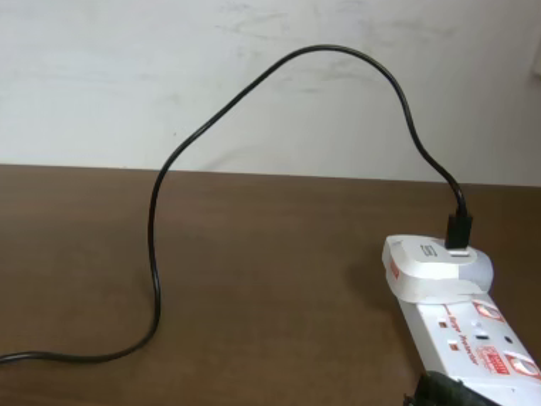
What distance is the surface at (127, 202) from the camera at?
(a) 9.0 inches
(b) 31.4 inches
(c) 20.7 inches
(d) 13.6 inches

c

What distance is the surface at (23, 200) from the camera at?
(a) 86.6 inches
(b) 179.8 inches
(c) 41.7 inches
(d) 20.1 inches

d

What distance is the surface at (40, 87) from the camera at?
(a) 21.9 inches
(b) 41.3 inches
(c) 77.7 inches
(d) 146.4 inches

a

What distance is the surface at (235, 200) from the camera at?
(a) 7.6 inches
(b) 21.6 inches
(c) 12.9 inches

b

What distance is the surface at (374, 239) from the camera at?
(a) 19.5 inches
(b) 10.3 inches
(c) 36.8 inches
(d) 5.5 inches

a

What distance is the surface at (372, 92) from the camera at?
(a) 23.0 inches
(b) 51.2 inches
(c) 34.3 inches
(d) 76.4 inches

a

